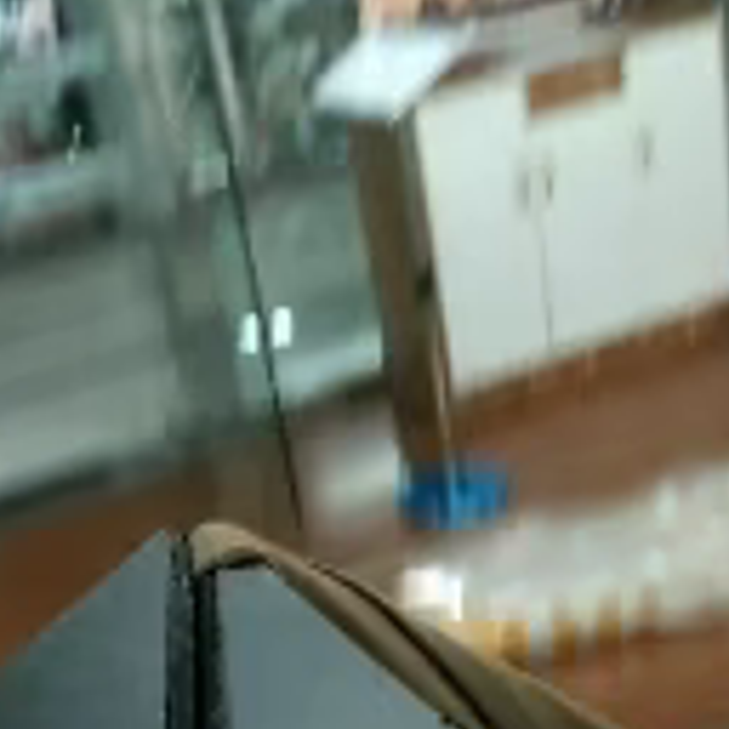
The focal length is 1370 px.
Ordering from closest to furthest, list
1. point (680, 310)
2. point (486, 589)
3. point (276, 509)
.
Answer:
point (486, 589) → point (276, 509) → point (680, 310)

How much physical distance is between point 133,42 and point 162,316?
0.682m

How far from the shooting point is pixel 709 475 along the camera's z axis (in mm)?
2692

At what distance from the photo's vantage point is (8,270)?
313.1 centimetres

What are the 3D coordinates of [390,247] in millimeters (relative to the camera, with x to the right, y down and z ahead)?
(53, -245, 2899)

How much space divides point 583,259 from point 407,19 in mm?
679

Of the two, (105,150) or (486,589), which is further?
(105,150)

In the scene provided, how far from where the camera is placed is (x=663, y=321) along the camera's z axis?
328.8cm

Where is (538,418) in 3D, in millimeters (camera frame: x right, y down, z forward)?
(374, 118, 3032)

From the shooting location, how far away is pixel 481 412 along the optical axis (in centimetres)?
307.0

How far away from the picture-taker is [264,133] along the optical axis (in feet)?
10.327

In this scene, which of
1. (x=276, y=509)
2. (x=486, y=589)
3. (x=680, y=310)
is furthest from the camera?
(x=680, y=310)

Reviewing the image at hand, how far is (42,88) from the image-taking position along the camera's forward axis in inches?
121.09

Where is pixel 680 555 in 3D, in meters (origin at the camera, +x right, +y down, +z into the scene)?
(0.543, 0.331, 2.441)

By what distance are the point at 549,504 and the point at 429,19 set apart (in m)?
1.192

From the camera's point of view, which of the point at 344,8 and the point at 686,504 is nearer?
the point at 686,504

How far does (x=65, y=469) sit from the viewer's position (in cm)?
316.7

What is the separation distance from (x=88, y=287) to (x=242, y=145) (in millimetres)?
508

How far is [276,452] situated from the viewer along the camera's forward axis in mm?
3018

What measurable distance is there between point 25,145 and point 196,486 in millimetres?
878

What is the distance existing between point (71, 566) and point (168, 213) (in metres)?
0.813

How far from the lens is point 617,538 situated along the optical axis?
2.526m

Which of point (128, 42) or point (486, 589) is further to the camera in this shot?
point (128, 42)
